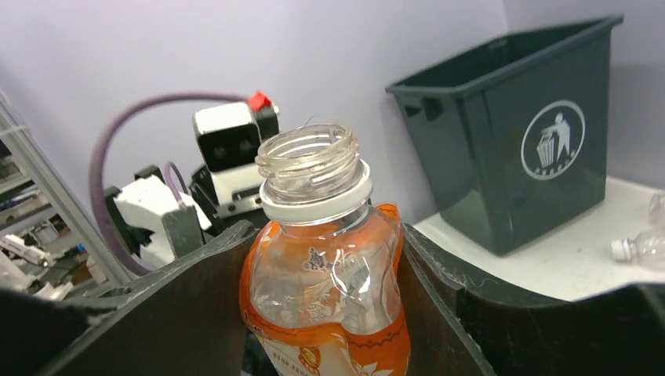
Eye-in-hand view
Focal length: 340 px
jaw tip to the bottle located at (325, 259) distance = 5 cm
